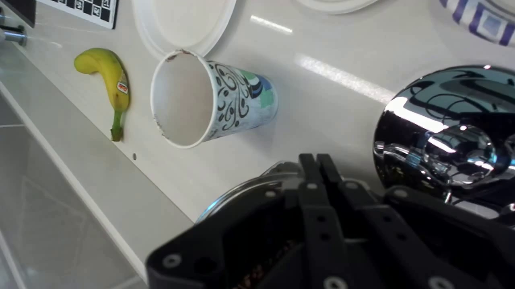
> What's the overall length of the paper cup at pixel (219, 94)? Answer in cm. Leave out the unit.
11.2
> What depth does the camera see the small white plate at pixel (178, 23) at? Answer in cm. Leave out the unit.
41.4
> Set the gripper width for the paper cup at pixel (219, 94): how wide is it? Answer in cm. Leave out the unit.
7.1
